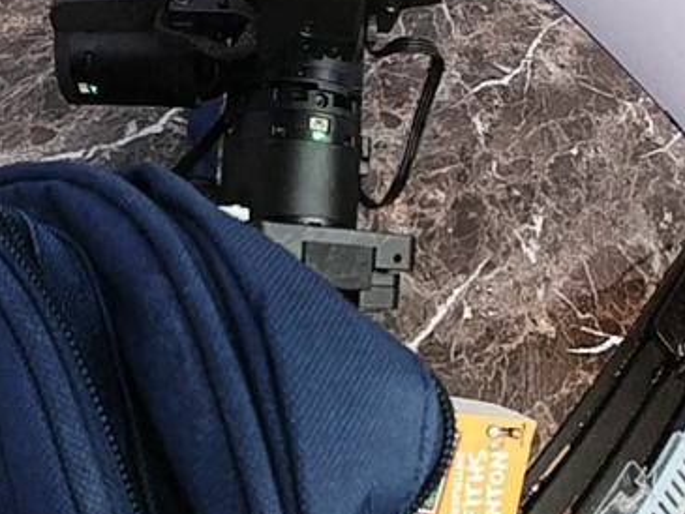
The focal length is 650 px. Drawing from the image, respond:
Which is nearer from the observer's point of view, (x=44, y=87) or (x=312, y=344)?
(x=312, y=344)

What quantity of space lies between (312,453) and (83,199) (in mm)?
56

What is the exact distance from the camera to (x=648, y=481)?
410 millimetres

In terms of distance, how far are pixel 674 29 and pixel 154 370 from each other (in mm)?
700

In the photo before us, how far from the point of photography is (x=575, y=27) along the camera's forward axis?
2.004 ft

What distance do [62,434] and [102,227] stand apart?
0.110 ft

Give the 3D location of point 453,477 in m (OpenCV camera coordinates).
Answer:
(0.051, 0.098, 0.276)

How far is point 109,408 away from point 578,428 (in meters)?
0.396

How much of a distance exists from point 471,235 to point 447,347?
88 millimetres

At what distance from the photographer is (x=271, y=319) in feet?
0.294

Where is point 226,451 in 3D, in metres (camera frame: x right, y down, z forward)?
(-0.015, 0.026, 0.081)

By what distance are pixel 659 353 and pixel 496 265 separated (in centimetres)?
15.9

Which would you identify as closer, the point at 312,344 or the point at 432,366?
the point at 312,344

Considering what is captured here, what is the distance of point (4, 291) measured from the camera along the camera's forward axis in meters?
0.087

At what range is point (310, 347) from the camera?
0.299ft

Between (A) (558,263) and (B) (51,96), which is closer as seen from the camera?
(B) (51,96)

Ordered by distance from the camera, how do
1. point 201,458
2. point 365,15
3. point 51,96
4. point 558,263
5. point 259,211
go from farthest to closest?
point 558,263, point 51,96, point 259,211, point 365,15, point 201,458

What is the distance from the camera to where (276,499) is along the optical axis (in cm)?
8.0

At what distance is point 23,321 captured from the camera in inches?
3.38

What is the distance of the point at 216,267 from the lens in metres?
0.093

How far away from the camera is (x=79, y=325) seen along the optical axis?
3.64 inches

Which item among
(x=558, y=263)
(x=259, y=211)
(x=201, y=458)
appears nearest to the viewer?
(x=201, y=458)

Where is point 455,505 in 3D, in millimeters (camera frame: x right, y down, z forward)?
(53, 112, 275)
